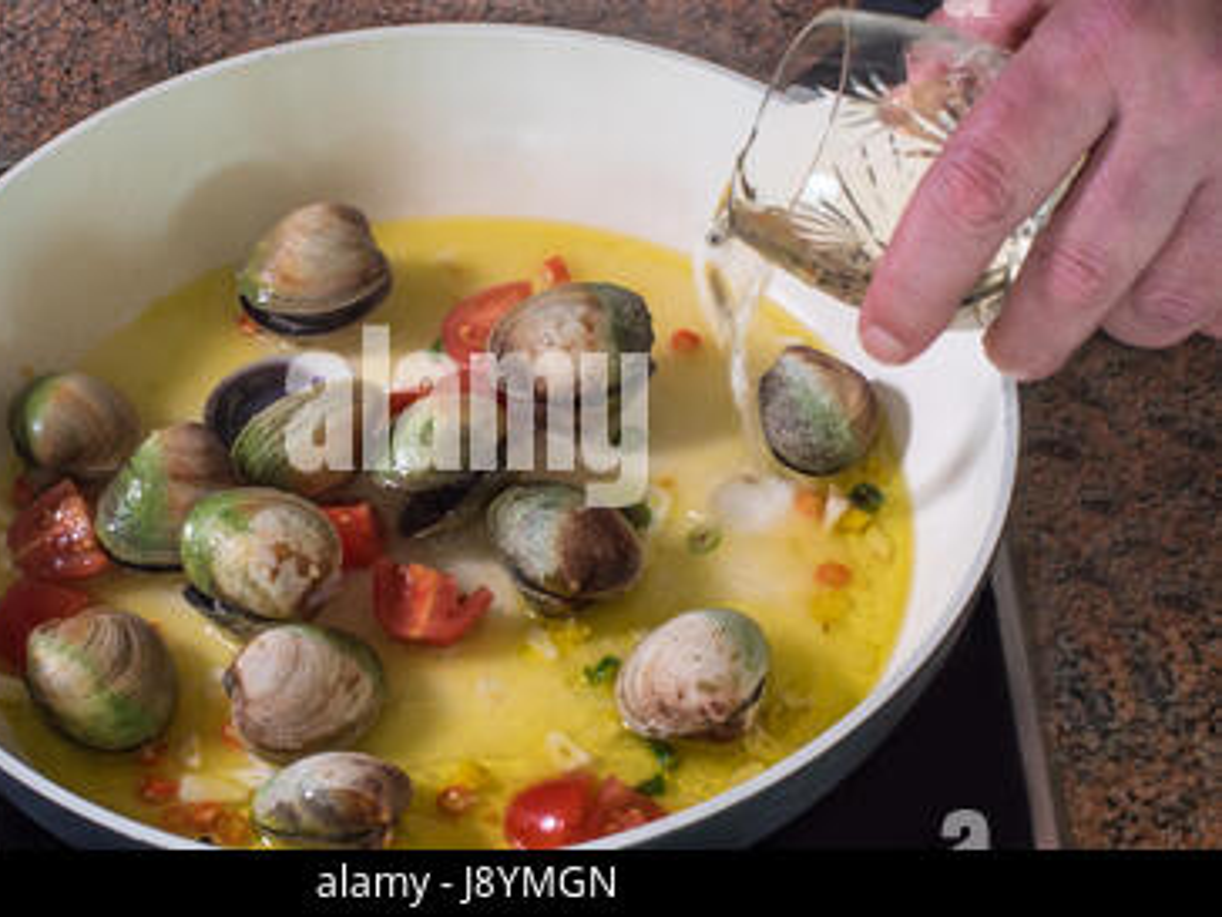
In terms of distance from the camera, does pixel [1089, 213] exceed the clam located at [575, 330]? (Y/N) N.
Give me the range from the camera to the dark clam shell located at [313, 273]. Estimated at 62.4 centimeters.
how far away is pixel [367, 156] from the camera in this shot Roughly 66.2 centimeters from the viewpoint.
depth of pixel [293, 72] Maybe 64.1 centimeters.
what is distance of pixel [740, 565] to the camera About 58.5 centimeters from the camera.
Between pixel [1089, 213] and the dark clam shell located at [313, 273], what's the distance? About 20.9 centimeters, straight-line.
